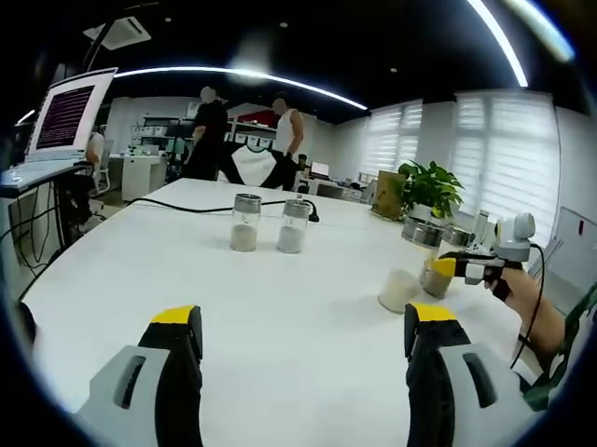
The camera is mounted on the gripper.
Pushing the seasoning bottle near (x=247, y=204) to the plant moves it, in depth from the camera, farther
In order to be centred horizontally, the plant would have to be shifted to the left.
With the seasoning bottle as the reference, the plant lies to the right in the picture.
